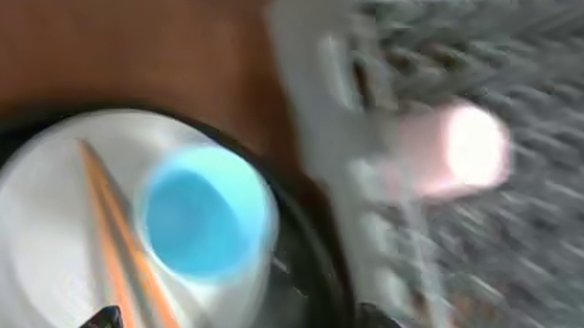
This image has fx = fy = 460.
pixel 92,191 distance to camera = 30 cm
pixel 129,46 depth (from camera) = 34 cm
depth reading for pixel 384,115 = 31 cm
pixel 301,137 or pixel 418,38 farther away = pixel 418,38
